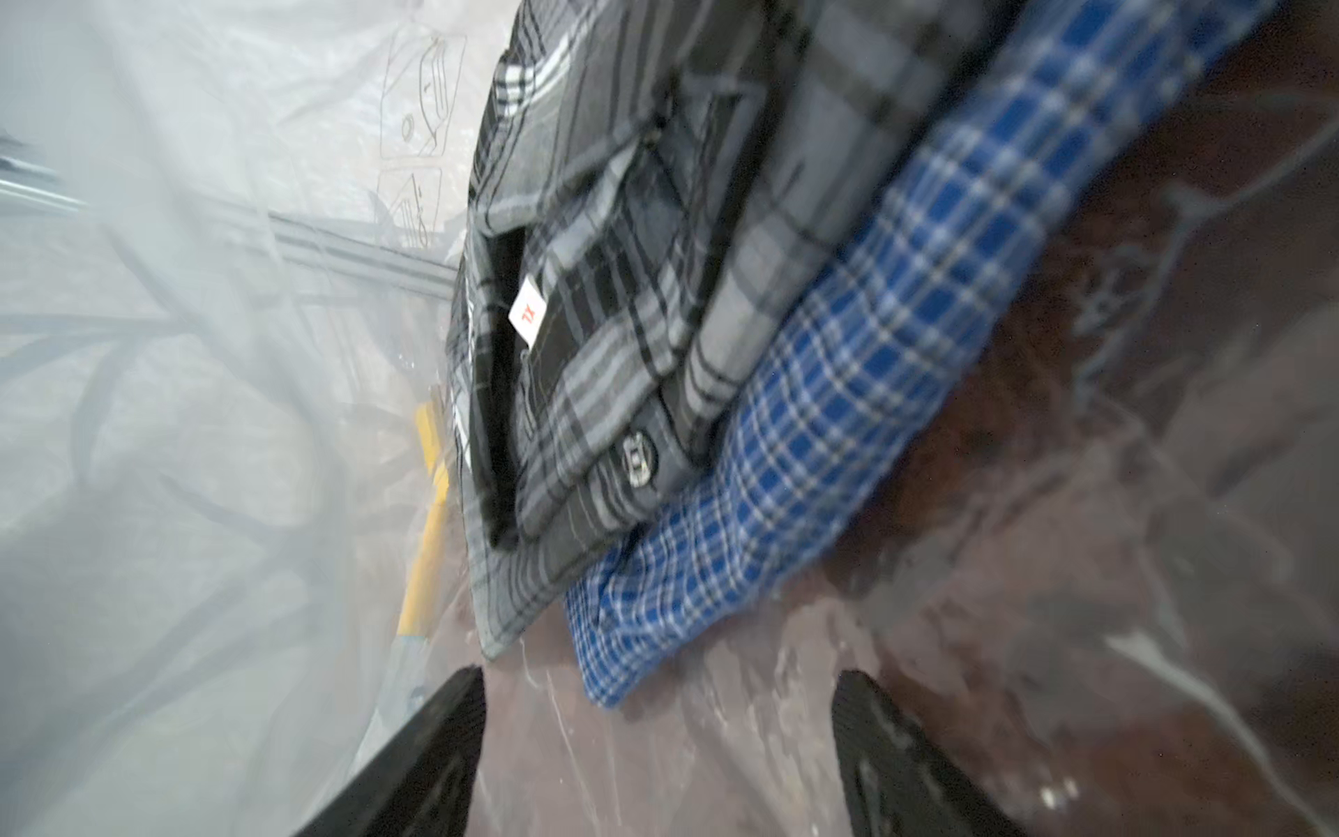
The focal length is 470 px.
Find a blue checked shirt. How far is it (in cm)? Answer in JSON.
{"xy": [870, 364], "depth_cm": 6.3}
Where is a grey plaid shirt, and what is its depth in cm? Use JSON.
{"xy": [653, 252], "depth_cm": 10.7}
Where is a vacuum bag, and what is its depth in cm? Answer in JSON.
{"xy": [183, 434], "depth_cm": 44.5}
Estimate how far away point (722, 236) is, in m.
0.077
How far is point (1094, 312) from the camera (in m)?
0.075
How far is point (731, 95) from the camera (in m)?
0.070
